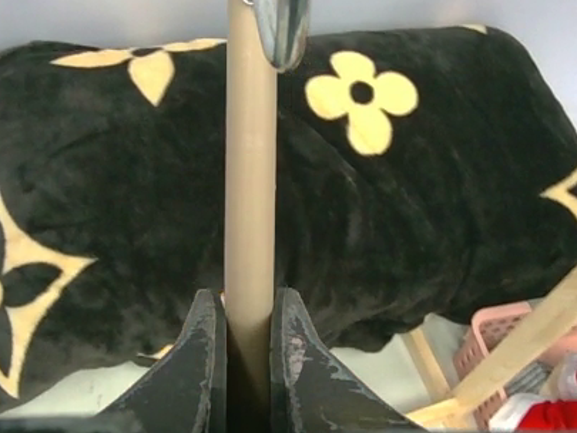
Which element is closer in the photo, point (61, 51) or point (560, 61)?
point (61, 51)

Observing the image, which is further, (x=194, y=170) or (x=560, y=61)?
(x=560, y=61)

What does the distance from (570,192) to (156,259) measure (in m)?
0.369

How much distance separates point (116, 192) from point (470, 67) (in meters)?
0.354

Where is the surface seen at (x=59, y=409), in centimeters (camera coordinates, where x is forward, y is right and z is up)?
(55.9, -21.4, -18.0)

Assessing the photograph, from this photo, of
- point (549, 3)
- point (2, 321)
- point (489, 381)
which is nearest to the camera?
point (2, 321)

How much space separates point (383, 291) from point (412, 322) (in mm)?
80

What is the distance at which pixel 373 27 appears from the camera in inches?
26.42

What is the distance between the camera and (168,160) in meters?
0.487

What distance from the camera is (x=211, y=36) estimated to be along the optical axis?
641 mm

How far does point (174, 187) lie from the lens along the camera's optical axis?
48.1cm

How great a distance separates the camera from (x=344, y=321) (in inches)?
22.25

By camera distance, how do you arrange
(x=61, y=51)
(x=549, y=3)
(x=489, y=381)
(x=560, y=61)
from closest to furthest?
(x=489, y=381) → (x=61, y=51) → (x=549, y=3) → (x=560, y=61)

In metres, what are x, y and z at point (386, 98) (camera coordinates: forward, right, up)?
(0.541, 0.085, 0.102)

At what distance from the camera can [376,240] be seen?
521mm

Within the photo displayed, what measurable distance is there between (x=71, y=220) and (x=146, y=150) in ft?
0.261

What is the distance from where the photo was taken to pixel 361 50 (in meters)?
0.577

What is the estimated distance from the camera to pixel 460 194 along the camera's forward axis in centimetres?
53.6

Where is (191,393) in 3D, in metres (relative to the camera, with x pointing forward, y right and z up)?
(0.088, -0.014, -0.026)

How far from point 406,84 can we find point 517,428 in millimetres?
305

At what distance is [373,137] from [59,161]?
258mm

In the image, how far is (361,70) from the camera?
555mm
